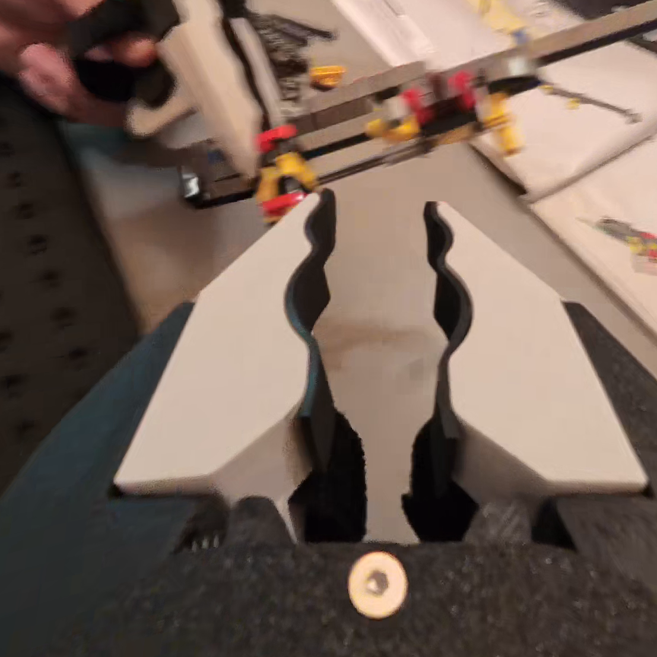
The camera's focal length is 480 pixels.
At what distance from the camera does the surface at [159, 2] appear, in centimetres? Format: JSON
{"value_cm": 17.8}
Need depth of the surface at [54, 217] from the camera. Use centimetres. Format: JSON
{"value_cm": 25.1}
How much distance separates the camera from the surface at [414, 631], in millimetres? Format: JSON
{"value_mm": 51}
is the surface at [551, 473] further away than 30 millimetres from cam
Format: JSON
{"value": true}
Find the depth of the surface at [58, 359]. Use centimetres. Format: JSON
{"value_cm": 22.3}
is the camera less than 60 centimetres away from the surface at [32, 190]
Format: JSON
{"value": true}
